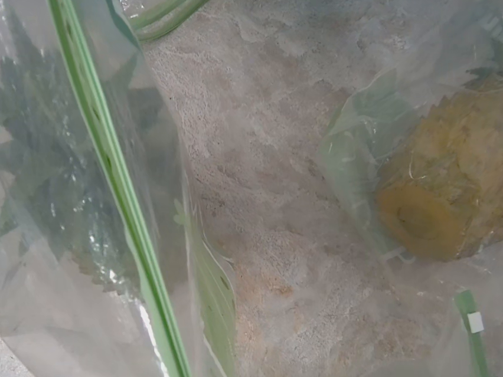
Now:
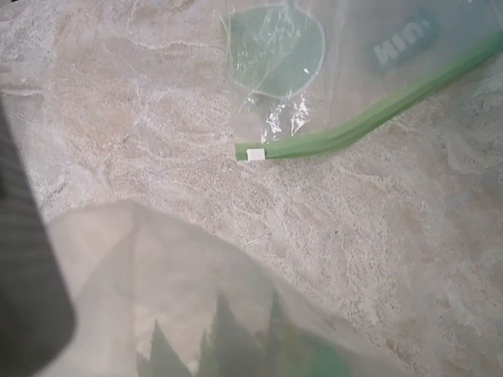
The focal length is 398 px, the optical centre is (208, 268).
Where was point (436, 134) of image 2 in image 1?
[231, 17]
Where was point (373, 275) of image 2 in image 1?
[201, 124]
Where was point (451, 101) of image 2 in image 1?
out of view
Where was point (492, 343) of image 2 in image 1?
[285, 152]
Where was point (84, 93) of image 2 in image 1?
out of view
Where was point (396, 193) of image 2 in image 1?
[209, 64]
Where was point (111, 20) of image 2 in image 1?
out of view
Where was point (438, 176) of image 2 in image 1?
[236, 47]
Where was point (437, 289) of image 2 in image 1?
[246, 125]
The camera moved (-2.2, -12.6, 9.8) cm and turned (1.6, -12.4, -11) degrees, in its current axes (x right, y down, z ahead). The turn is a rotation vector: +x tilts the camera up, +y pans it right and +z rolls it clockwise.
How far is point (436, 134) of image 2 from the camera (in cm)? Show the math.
Same point in image 1: (231, 17)
Lens distortion: small, but non-square pixels can throw off triangulation
Estimated depth ≈ 33.2 cm
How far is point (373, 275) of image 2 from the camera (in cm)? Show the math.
Same point in image 1: (201, 124)
Lens distortion: small, but non-square pixels can throw off triangulation
Estimated depth ≈ 31.6 cm
